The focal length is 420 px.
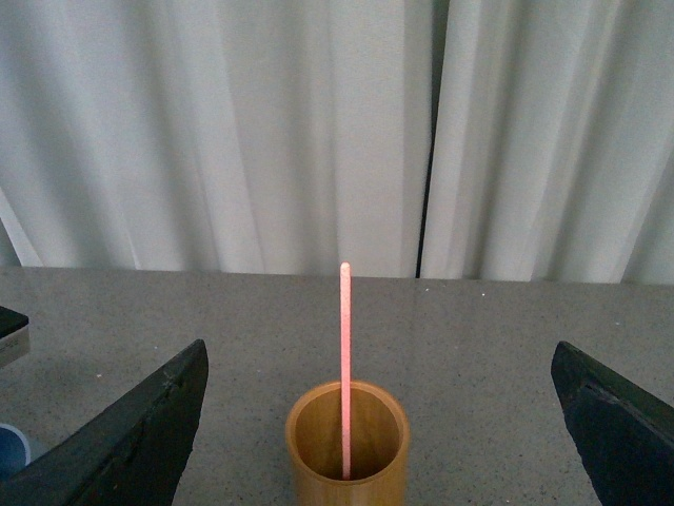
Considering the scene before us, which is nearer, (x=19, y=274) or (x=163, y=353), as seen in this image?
(x=163, y=353)

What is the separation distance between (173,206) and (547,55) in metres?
0.547

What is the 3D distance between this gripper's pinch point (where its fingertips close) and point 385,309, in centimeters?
49.3

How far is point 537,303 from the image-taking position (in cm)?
59.8

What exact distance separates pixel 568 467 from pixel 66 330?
24.00 inches

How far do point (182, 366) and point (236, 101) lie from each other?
19.63 inches

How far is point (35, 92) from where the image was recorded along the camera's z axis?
0.581 meters

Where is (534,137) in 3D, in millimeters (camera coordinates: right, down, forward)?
(258, -158, 545)

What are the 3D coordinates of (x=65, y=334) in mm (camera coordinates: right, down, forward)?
(-360, 101, 551)

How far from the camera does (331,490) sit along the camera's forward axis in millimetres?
236

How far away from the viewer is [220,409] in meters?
0.442

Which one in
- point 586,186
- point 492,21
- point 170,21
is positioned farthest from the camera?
point 586,186

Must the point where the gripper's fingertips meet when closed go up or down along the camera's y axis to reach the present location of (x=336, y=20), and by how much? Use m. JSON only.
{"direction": "up", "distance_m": 0.301}

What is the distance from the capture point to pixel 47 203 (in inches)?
25.49

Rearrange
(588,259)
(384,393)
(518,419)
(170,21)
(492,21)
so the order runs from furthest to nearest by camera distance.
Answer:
(588,259), (170,21), (492,21), (518,419), (384,393)

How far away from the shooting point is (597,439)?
0.276 ft

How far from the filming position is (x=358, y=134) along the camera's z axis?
0.550 metres

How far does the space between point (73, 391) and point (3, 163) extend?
372mm

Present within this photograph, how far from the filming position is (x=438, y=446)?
39.9cm

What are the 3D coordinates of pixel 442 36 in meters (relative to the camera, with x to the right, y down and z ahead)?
(0.133, -0.280, 0.526)

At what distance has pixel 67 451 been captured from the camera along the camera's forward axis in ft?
0.213

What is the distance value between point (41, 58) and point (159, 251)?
1.004ft

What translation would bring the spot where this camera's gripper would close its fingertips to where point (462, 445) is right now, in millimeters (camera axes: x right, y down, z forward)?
(112, 157, 299)

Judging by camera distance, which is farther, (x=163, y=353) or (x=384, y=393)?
(x=163, y=353)

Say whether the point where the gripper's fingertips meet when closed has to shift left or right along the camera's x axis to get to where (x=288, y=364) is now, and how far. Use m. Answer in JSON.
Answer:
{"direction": "left", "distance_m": 0.066}

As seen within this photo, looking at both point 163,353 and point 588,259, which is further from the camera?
point 588,259

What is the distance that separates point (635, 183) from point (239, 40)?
542mm
